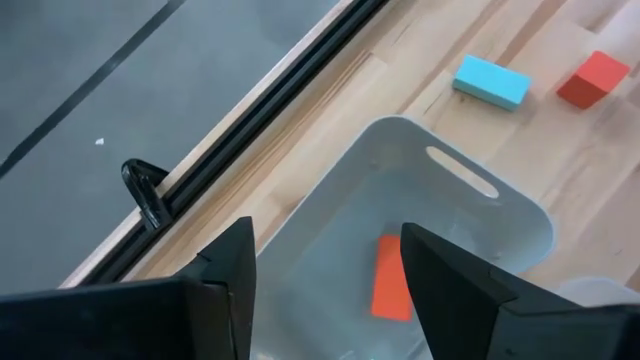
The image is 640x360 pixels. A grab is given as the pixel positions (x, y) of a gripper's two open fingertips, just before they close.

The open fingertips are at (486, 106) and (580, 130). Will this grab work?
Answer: No

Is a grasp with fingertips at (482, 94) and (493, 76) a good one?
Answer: No

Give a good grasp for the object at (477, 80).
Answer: [[453, 64], [527, 105]]

